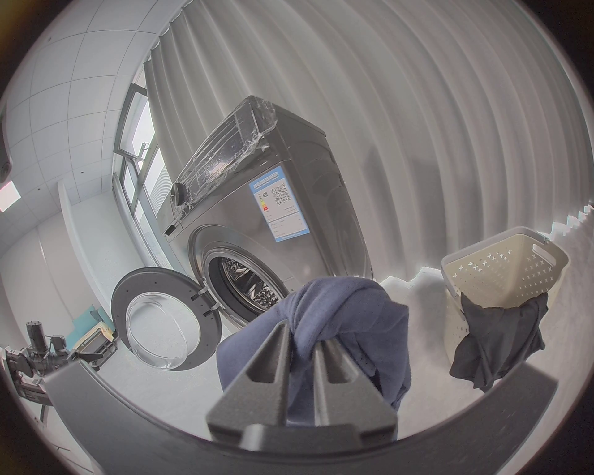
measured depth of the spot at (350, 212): 49 cm
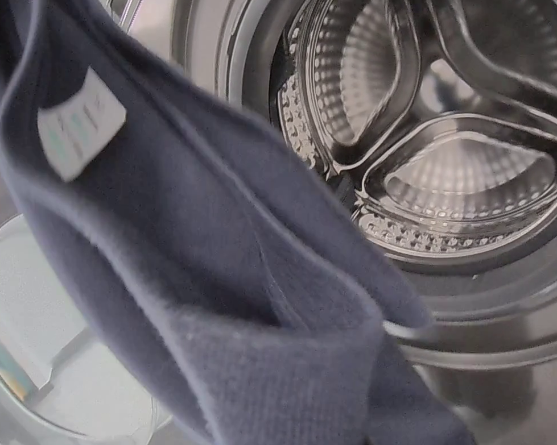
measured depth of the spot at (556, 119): 30 cm
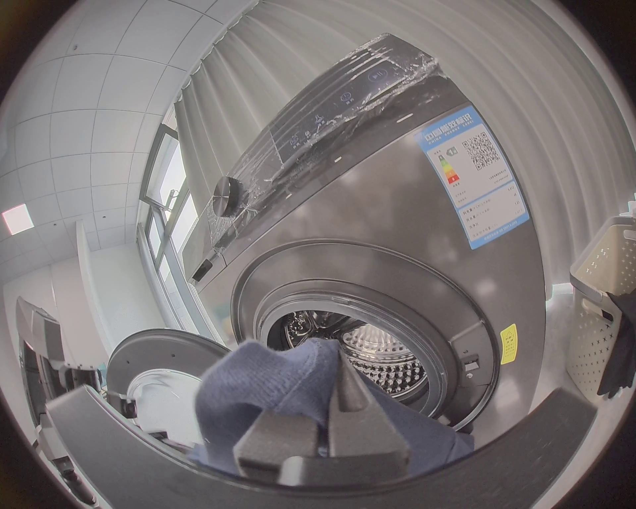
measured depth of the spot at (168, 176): 177 cm
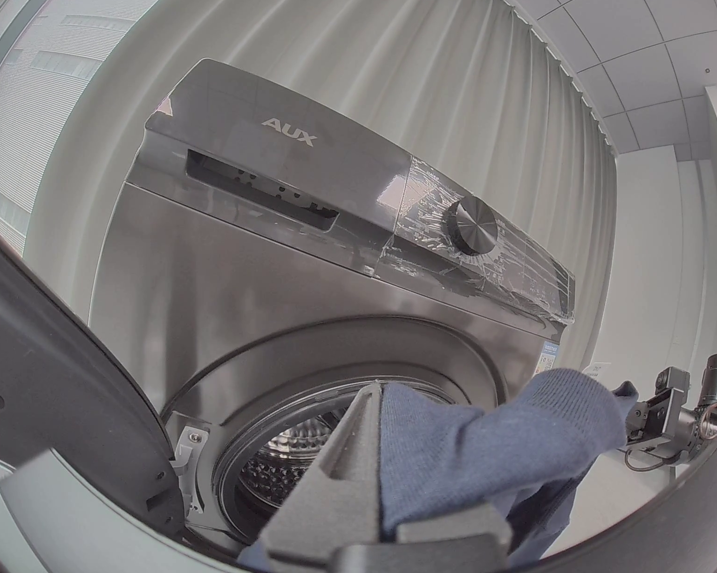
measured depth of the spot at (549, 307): 28 cm
